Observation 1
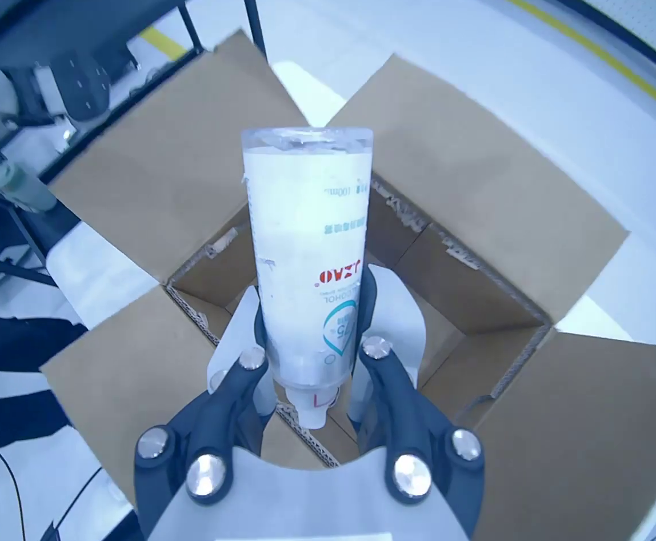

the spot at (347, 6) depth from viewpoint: 58.9in
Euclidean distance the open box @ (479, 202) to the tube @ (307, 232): 9.5in
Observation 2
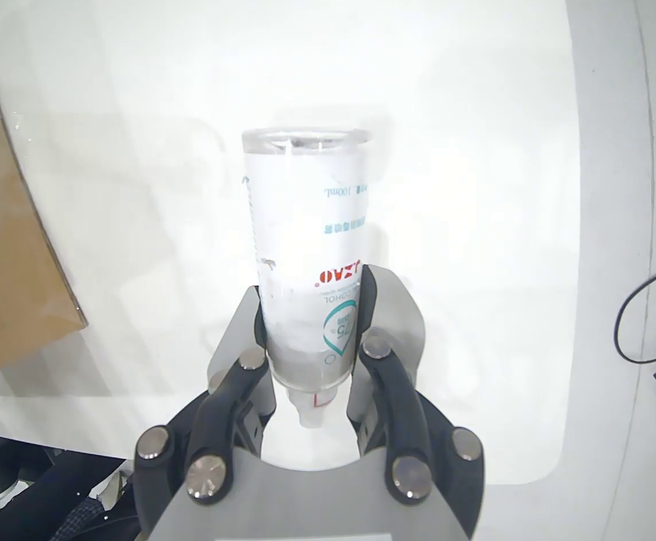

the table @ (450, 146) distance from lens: 5.9in
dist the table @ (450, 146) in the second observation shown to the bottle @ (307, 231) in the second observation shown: 4.6in
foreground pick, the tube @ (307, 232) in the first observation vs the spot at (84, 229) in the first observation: the tube @ (307, 232) in the first observation
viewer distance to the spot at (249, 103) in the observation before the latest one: 10.7in
